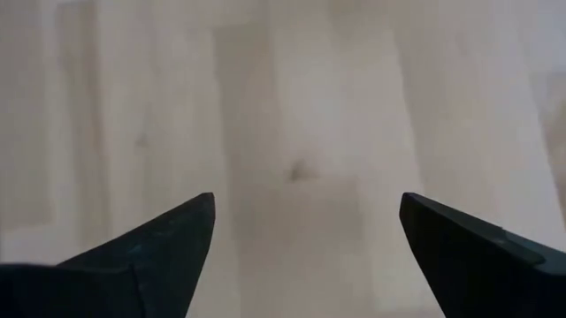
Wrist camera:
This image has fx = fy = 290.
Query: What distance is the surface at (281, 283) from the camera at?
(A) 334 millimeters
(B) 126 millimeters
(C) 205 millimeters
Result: (C) 205 millimeters
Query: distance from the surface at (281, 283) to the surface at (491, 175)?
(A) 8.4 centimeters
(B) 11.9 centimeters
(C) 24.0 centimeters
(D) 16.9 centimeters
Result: (D) 16.9 centimeters
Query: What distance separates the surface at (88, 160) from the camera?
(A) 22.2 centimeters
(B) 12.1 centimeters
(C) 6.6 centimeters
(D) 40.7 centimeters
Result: (A) 22.2 centimeters
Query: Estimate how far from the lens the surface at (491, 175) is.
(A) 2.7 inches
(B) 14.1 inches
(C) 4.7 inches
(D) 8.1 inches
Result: (D) 8.1 inches
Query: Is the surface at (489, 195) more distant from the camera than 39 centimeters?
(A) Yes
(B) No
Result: (B) No
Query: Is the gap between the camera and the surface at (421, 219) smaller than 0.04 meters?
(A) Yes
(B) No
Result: (B) No
